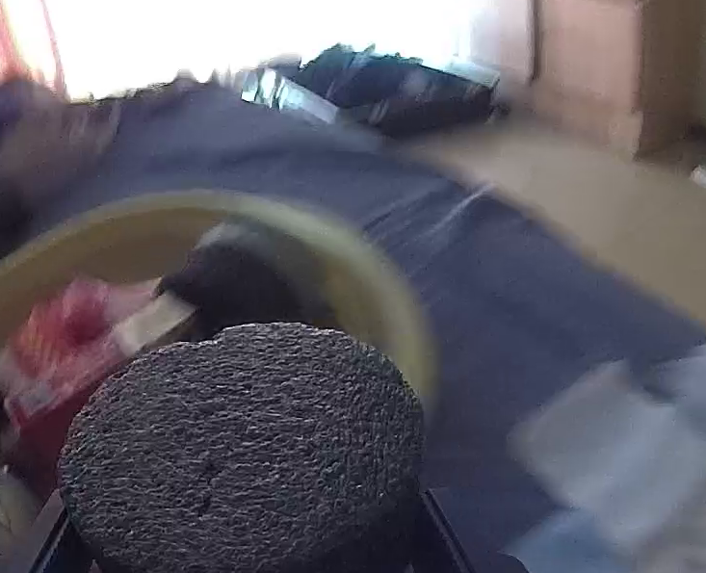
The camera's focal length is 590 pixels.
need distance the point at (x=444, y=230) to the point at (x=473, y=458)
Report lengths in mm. Around 170 mm
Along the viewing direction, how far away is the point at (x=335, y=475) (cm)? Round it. Around 9 cm
